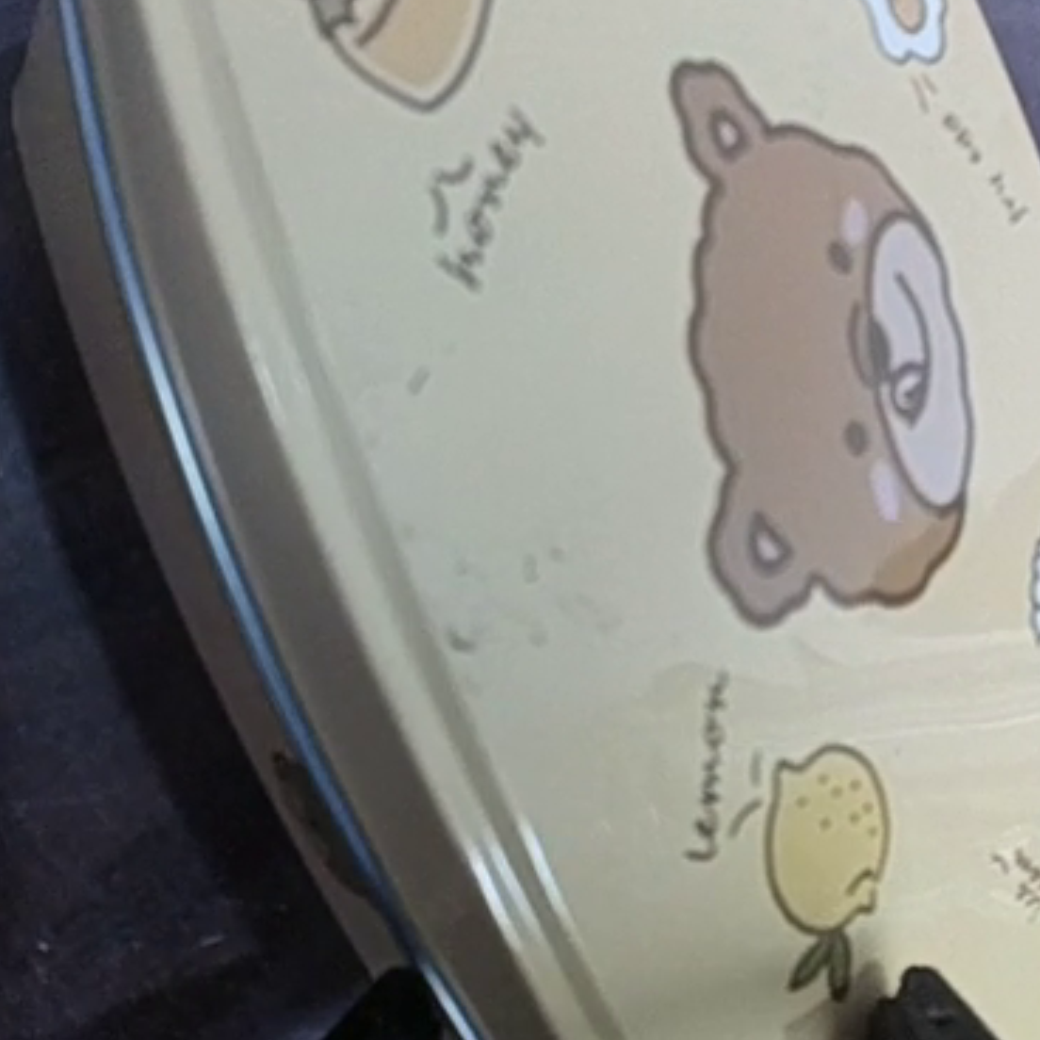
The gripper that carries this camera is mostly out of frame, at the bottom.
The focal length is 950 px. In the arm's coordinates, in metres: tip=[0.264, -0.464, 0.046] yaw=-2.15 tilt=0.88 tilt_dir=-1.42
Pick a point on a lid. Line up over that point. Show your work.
Lid: pixel (634, 250)
Where the gripper would land: (659, 1018)
Error right in the image ~ -0.017 m
Error up in the image ~ 0.075 m
Image right, in the arm's axes = (cos(yaw), sin(yaw)) = (cos(-2.15), sin(-2.15)) = (-0.547, -0.837)
Image up, in the arm's axes = (-sin(yaw), cos(yaw)) = (0.837, -0.547)
Move = error right * image right + error up * image up = -0.017 * (-0.547, -0.837) + 0.075 * (0.837, -0.547) = (0.072, -0.027) m
Goal = tip + move = (0.264, -0.464) + (0.072, -0.027) = (0.336, -0.491) m
Length of the move = sqrt(0.072**2 + (-0.027)**2) = 0.077 m
Lined up before moving (within 0.02 m)? 0.077 >= 0.02, so no
